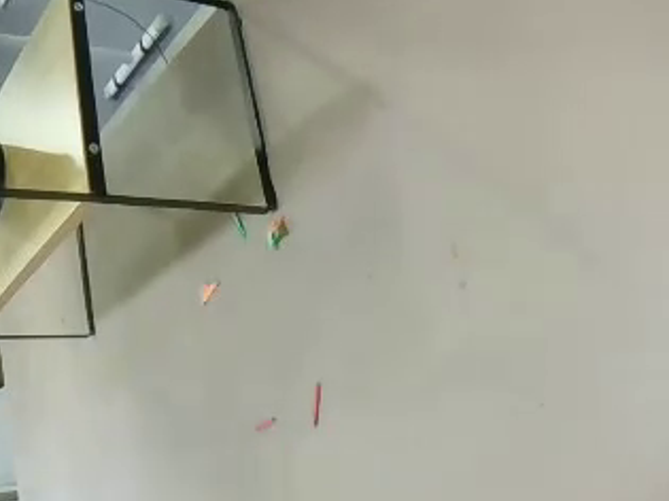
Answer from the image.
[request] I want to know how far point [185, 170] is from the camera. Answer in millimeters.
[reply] 733
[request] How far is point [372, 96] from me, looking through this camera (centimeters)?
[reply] 53.3
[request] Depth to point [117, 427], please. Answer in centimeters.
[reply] 84.0
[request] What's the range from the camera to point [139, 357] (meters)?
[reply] 0.799
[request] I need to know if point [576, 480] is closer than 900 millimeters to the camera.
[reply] yes
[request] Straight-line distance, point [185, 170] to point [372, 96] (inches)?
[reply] 10.4
